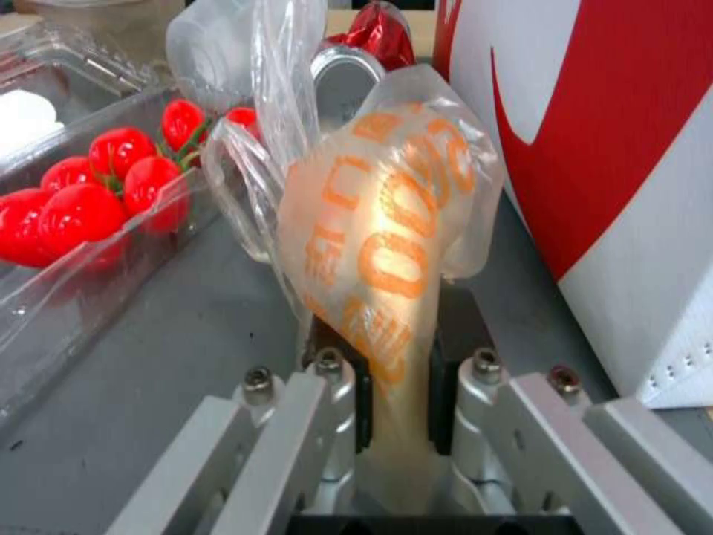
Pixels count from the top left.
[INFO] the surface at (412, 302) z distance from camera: 9 centimeters.
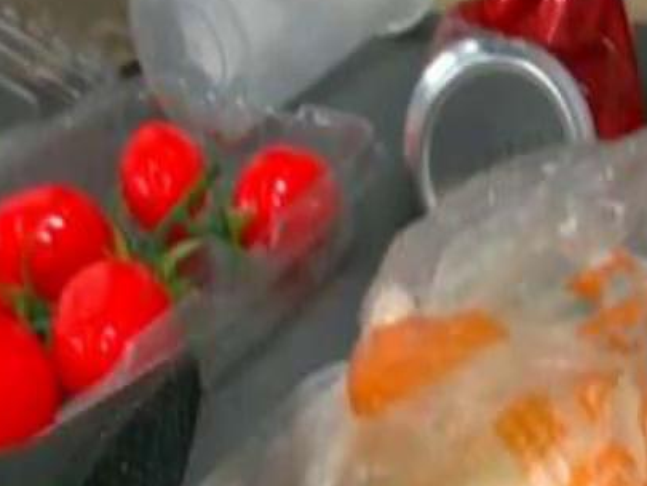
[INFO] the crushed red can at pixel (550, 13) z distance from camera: 27 centimeters.
